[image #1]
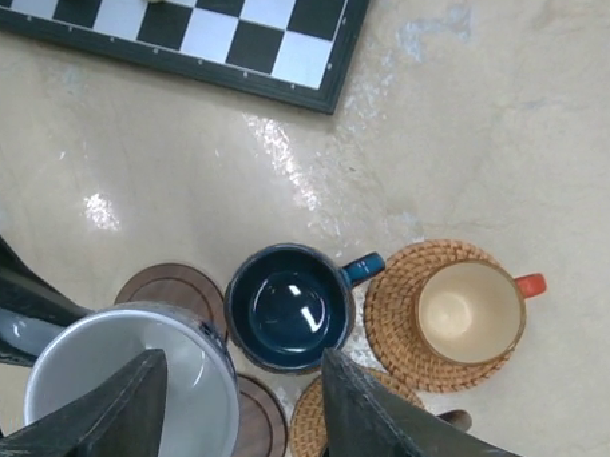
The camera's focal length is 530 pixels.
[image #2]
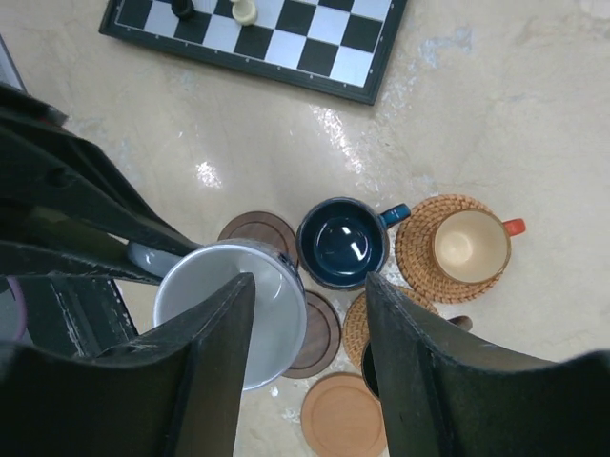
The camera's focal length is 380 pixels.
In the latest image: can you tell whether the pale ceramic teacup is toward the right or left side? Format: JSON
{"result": "right"}
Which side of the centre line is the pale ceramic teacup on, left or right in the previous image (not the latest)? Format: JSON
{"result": "right"}
